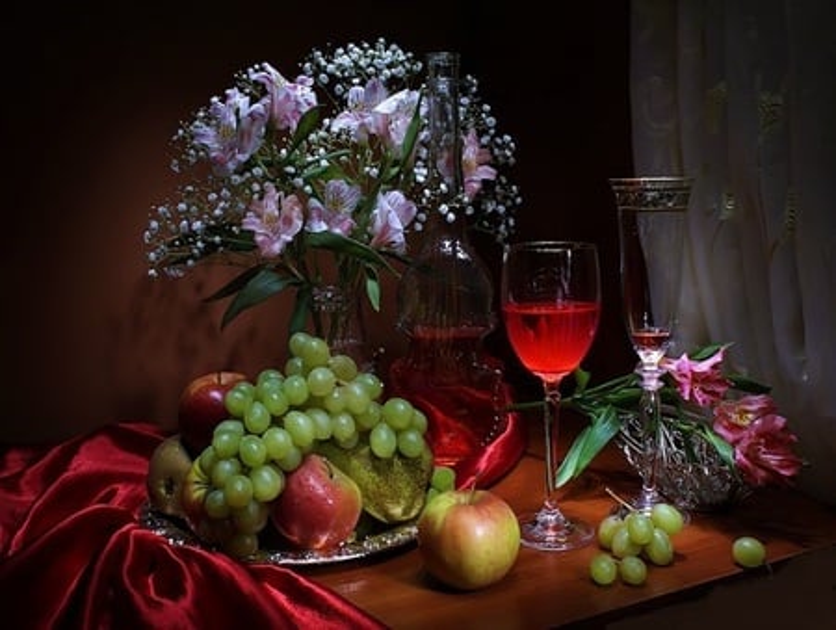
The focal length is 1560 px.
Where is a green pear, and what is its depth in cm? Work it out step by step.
Position in the image: (385, 480)
Edge pixels: (318, 445), (424, 500)
Apparent size = sqrt((424 - 318)^2 + (500 - 445)^2) = 119 px
Real size: about 8.5 cm
Distance = focal length * real size / apparent size = 1560 * 8.5 / 119 = 111.4 cm
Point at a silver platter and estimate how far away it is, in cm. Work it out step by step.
Position in the image: (288, 556)
Edge pixels: (140, 523), (411, 541)
Apparent size = sqrt((411 - 140)^2 + (541 - 523)^2) = 272 px
Real size: about 19.2 cm
Distance = focal length * real size / apparent size = 1560 * 19.2 / 272 = 110.1 cm
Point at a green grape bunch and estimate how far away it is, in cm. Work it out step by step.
Position in the image: (294, 433)
Edge pixels: (184, 498), (404, 398)
Apparent size = sqrt((404 - 184)^2 + (498 - 398)^2) = 242 px
Real size: about 16.9 cm
Distance = focal length * real size / apparent size = 1560 * 16.9 / 242 = 108.9 cm
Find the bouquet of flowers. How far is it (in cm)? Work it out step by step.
Position in the image: (320, 177)
Edge pixels: (145, 233), (495, 121)
Apparent size = sqrt((495 - 145)^2 + (233 - 121)^2) = 367 px
Real size: about 30.1 cm
Distance = focal length * real size / apparent size = 1560 * 30.1 / 367 = 127.9 cm
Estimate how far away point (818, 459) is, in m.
1.216
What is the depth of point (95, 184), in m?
1.457
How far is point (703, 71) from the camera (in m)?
1.308
